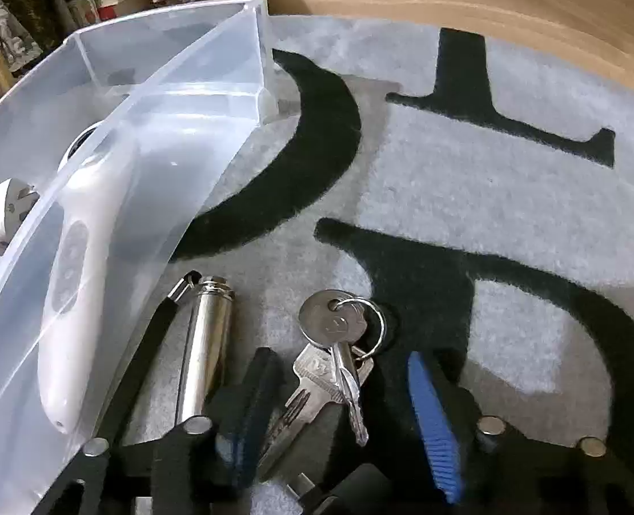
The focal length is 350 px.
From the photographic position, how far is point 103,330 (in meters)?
0.13

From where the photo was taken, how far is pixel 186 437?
0.234ft

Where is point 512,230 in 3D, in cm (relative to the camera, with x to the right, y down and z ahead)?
(9.2, -1.4, 14.9)

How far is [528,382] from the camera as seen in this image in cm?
11.0

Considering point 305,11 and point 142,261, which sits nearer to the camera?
point 142,261

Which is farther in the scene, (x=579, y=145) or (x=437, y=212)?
(x=579, y=145)

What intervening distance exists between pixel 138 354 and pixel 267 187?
100mm

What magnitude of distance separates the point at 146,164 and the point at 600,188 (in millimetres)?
258

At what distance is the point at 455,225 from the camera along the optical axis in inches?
6.01

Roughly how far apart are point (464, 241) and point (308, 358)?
85mm

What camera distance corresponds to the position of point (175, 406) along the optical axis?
0.12m

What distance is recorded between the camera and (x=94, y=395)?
11.7cm

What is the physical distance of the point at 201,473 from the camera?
0.07m

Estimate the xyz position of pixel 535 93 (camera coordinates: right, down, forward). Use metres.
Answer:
(0.165, -0.129, 0.212)

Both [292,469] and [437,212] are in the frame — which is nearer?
[292,469]

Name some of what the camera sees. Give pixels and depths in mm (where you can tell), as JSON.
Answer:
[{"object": "grey mat", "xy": [494, 192], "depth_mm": 162}, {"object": "clear plastic bin", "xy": [214, 135]}, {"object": "silver cylinder", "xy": [205, 346], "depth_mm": 121}]

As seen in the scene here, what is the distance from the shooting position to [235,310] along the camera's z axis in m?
0.14

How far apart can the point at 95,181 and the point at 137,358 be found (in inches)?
3.24
